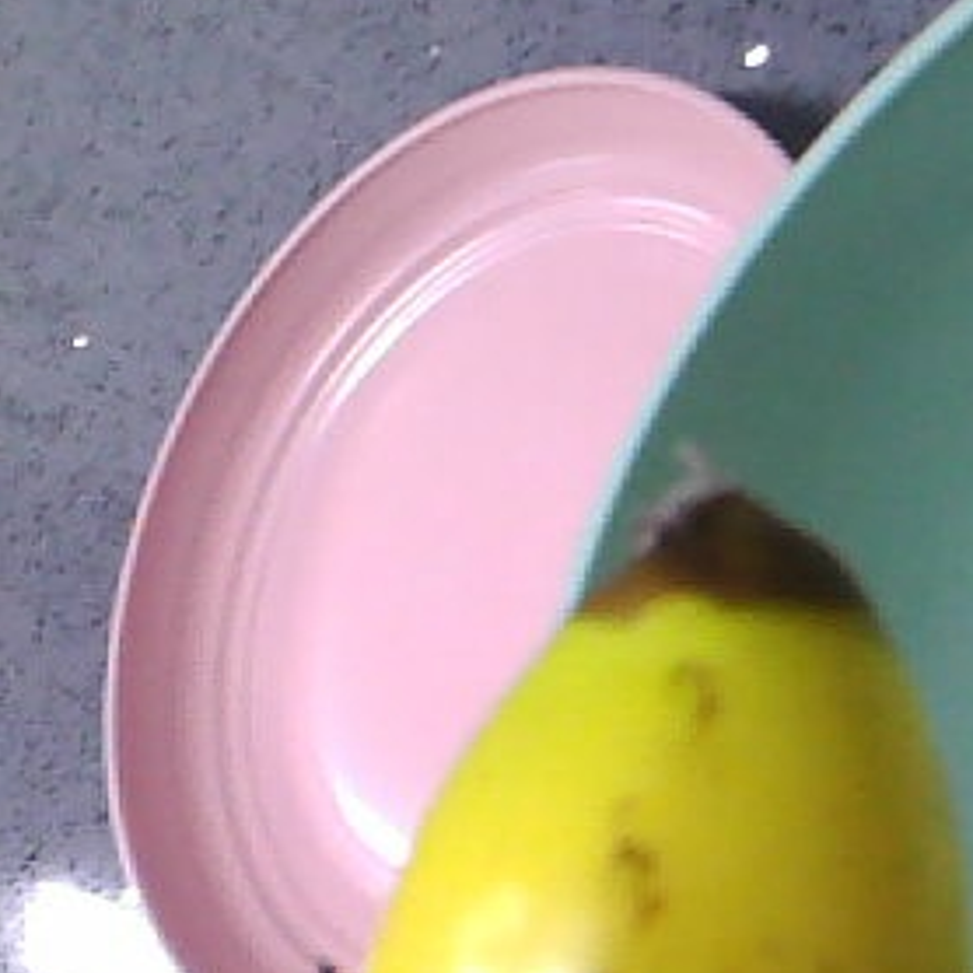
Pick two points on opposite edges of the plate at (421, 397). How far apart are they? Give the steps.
Physical size ≈ 19.6 cm
Opposite edges: (156, 927), (595, 70)
Size in pixels = √((595 - 156)² + (927 - 70)²) = 963 px
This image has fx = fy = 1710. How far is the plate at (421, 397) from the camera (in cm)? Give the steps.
Distance = focal length × physical size / size in pixels = 1710 × 19.6 / 963 = 34.8 cm
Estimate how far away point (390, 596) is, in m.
0.367
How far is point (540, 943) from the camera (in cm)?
8.2
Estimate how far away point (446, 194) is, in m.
0.367
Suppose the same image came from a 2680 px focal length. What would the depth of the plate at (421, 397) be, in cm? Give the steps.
Distance = focal length × physical size / size in pixels = 2680 × 19.6 / 963 = 54.5 cm
